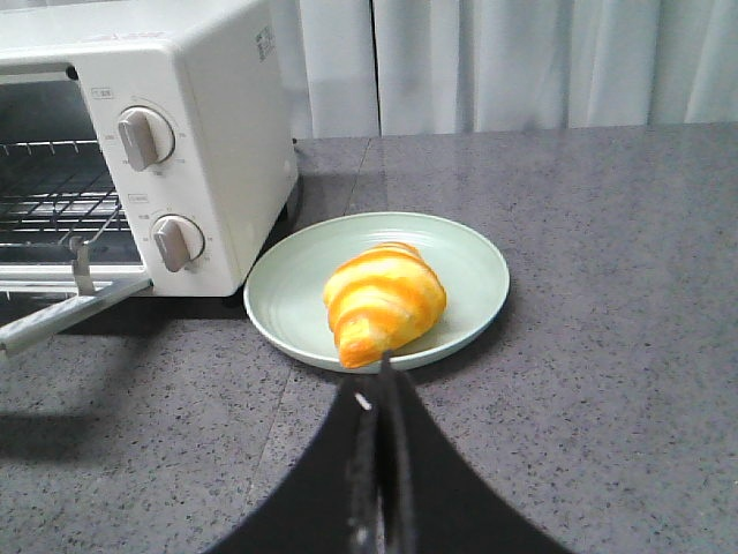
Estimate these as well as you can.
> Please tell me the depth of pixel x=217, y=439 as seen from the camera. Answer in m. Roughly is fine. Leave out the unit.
0.34
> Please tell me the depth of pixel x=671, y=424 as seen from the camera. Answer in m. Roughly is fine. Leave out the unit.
0.32
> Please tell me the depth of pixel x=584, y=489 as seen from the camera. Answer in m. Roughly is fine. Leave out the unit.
0.29
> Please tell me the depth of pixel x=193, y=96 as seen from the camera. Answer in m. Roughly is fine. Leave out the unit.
0.35
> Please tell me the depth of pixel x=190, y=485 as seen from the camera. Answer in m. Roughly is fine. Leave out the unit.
0.32
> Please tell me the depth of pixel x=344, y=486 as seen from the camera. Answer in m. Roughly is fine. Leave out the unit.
0.07
